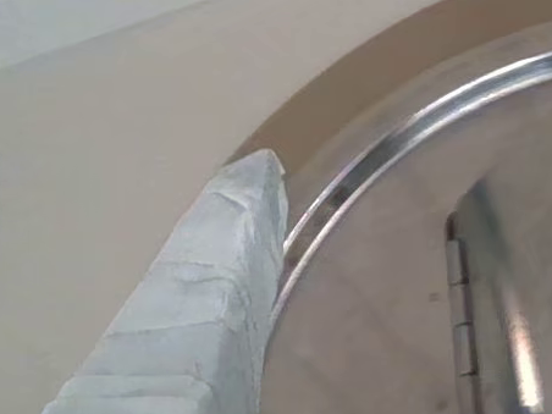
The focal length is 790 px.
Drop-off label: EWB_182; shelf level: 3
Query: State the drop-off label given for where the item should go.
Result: The drop-off label is EWB_182.
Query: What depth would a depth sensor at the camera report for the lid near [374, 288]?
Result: 21.2 cm
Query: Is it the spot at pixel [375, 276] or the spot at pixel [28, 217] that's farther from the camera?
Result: The spot at pixel [28, 217]
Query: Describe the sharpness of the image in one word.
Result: Soft
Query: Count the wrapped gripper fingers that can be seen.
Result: One
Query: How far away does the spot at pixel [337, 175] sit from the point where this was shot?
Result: 22.6 cm
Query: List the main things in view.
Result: A pale wrapped finger, a round metallic object with a shiny rim, a metal hinge-like piece, and a pale surface
